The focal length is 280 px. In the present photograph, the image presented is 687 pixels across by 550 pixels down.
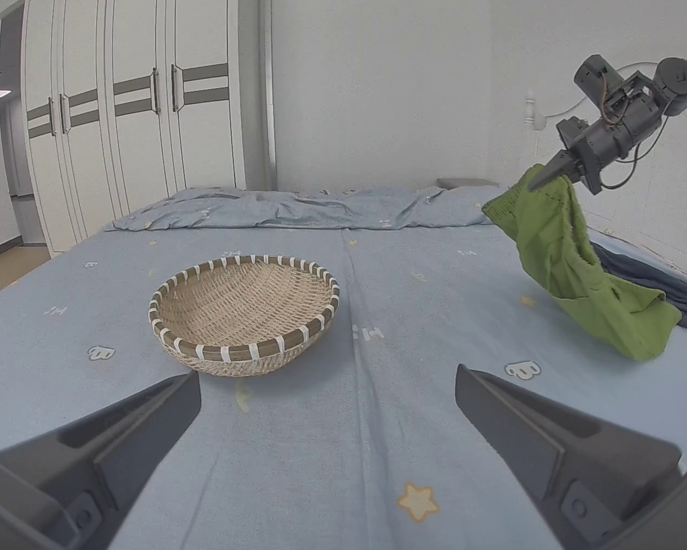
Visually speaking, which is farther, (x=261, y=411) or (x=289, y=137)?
(x=289, y=137)

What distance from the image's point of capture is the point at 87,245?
72.4 cm

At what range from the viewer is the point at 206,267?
47.1cm

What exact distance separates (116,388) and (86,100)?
1.699m

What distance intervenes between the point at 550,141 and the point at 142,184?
214.3 cm

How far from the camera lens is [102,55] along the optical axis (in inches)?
35.29

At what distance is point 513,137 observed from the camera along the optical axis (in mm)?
1474

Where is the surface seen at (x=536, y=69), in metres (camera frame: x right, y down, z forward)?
(1.073, -1.061, 1.102)

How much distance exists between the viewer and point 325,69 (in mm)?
1504

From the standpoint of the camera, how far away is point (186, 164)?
1243mm

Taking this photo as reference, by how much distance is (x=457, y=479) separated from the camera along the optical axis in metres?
0.230

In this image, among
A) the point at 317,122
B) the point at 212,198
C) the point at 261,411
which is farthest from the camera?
the point at 317,122

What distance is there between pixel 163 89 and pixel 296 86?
0.831 m

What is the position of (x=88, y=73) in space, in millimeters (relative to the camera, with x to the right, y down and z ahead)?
(-1391, -1045, 925)

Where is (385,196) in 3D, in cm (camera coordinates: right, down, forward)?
(15.9, -29.1, 102.1)

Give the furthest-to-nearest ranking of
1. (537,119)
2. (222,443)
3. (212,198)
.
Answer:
1. (537,119)
2. (212,198)
3. (222,443)

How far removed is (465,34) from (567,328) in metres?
2.037

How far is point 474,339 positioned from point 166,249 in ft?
2.532

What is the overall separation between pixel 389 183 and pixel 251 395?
178.2 centimetres

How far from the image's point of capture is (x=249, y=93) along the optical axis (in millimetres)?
1272

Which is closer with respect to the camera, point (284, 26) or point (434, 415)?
point (434, 415)

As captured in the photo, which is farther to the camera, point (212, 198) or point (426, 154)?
point (426, 154)

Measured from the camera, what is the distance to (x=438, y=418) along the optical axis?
0.297 metres
